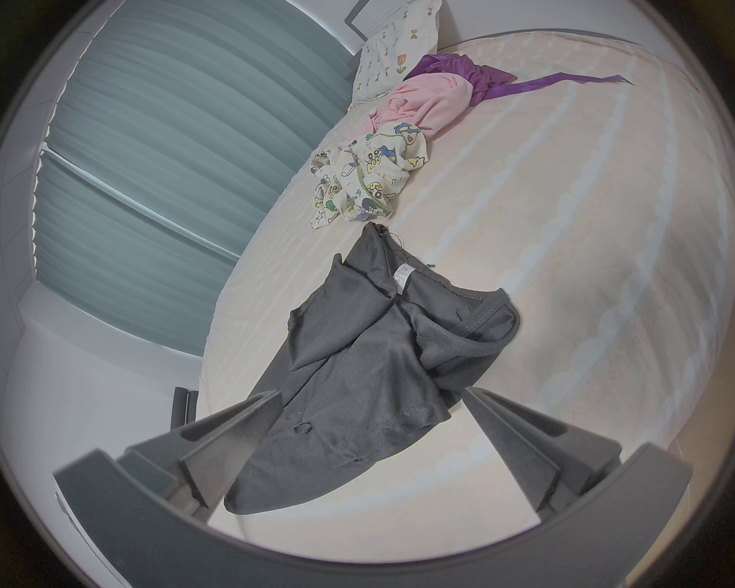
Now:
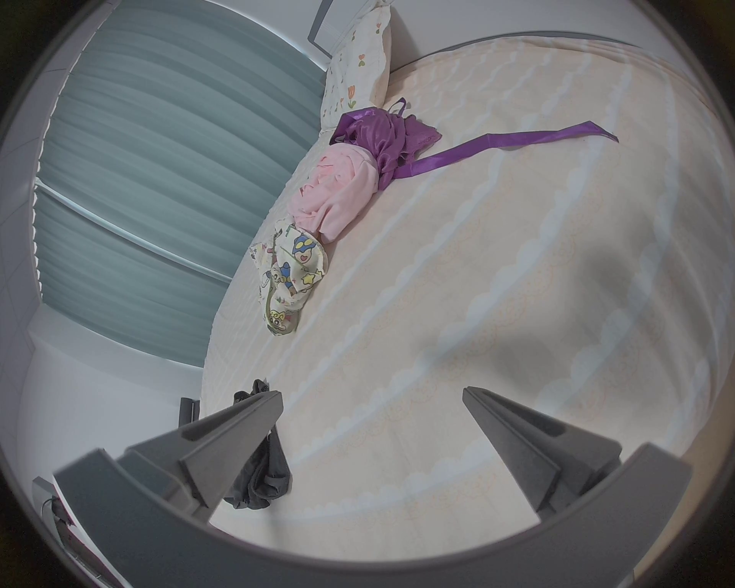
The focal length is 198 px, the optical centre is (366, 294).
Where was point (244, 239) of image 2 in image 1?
[257, 214]
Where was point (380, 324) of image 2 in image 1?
[532, 162]
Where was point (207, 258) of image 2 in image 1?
[216, 234]
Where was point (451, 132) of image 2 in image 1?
[524, 76]
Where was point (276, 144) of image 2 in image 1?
[299, 119]
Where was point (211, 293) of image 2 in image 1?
[215, 273]
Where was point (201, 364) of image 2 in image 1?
[199, 352]
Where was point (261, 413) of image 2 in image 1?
on the gripper
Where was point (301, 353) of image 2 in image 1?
[414, 226]
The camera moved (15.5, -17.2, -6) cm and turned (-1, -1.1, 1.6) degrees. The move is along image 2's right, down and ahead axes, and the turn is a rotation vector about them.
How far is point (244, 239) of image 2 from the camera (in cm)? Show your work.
Same point in image 1: (257, 214)
Lens distortion: too large to triangulate
Estimated depth ~ 144.7 cm
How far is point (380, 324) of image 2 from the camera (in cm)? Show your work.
Same point in image 1: (532, 162)
Lens distortion: too large to triangulate
Estimated depth ~ 19.7 cm
